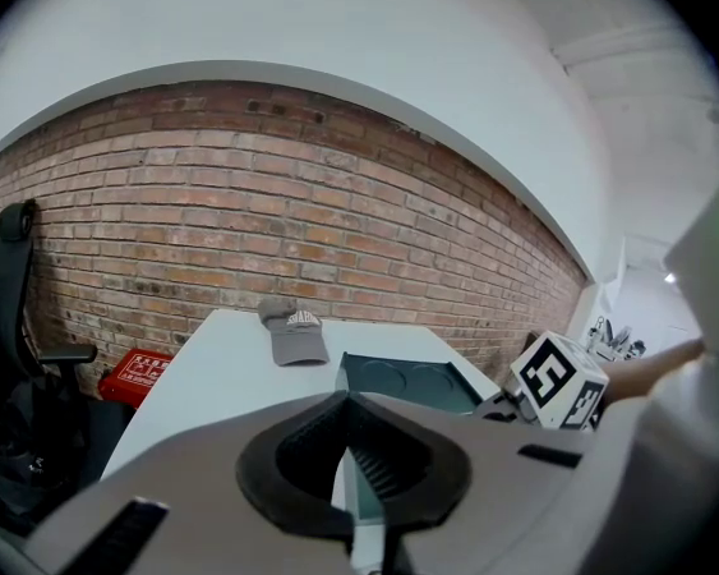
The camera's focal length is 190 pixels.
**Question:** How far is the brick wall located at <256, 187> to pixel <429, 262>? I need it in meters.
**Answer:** About 0.64 m, straight-line.

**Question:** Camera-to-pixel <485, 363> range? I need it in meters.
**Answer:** Estimated at 1.10 m.

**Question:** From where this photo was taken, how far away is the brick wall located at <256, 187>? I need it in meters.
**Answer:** Approximately 0.47 m.

